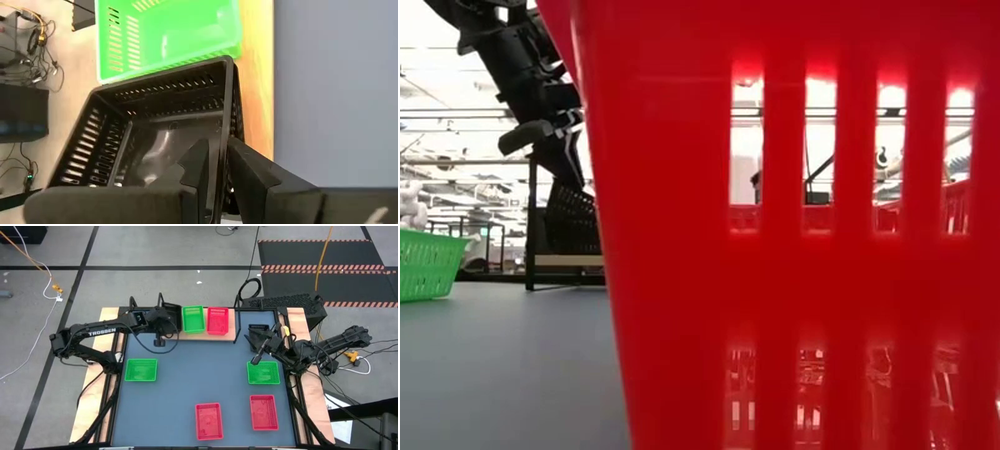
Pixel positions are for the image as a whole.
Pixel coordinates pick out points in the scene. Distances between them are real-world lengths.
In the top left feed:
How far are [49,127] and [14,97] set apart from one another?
354mm

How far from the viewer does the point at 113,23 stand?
0.832ft

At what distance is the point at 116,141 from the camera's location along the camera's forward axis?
199 millimetres

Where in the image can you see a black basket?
(165,134)

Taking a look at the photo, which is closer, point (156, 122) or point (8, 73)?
point (156, 122)

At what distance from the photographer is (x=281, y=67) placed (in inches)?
9.21

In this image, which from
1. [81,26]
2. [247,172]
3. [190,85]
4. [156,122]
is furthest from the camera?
[81,26]

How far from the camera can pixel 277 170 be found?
6.8 centimetres

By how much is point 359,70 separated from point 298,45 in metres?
0.07

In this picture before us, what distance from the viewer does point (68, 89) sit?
1.76 metres

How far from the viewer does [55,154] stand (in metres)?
1.78

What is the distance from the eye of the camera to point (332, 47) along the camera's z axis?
8.36 inches

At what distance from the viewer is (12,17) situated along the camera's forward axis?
2051 mm

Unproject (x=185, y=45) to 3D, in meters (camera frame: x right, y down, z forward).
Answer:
(-0.021, -0.091, 0.267)

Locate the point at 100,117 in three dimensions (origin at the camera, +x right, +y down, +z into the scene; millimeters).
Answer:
(-97, 4, 194)

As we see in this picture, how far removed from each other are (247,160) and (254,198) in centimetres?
1.4

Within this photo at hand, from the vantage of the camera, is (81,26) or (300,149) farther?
(81,26)

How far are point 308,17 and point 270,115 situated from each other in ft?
0.41
